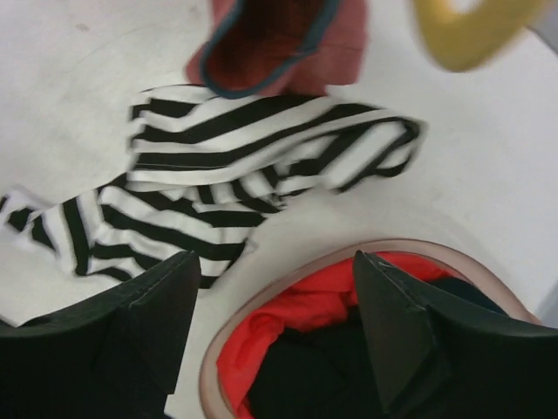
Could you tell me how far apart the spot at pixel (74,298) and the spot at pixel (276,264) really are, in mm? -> 258
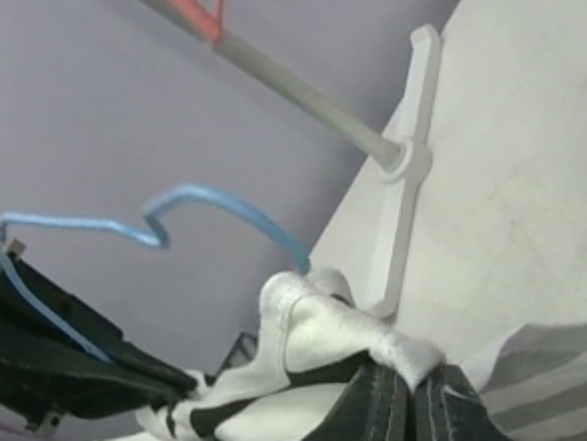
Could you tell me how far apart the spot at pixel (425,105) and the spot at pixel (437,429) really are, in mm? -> 796
